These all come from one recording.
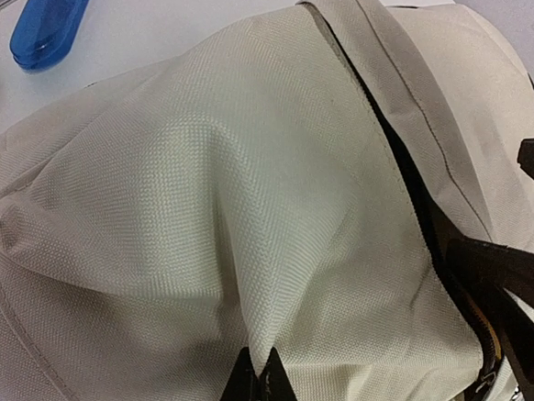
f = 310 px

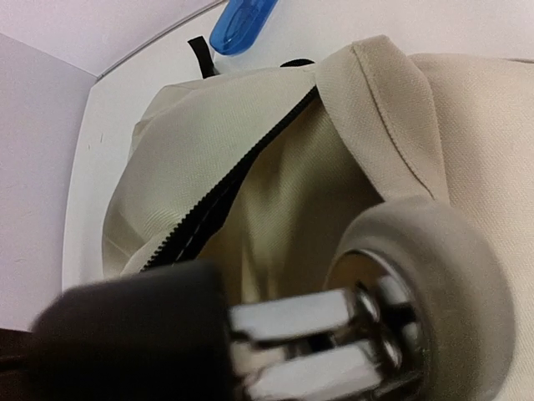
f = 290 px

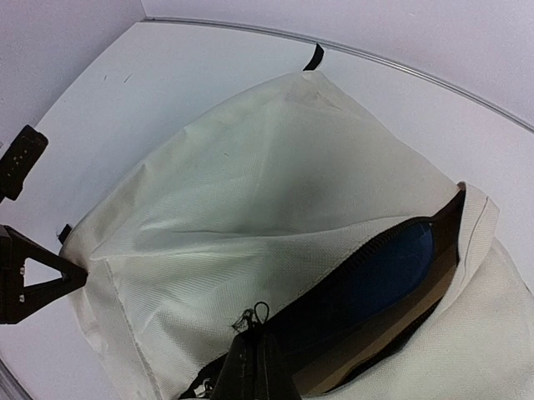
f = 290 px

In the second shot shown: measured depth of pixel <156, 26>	52.4cm
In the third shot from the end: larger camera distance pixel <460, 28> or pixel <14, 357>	pixel <460, 28>
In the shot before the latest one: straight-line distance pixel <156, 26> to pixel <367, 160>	63.0cm
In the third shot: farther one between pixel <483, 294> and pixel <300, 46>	pixel <300, 46>
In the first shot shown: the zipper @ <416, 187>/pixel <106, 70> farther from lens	pixel <106, 70>
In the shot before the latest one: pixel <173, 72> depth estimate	44.2cm
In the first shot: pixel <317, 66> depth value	10.3cm
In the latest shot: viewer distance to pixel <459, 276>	20.3cm
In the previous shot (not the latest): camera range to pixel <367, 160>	8.7cm
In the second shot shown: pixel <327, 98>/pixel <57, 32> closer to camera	pixel <327, 98>
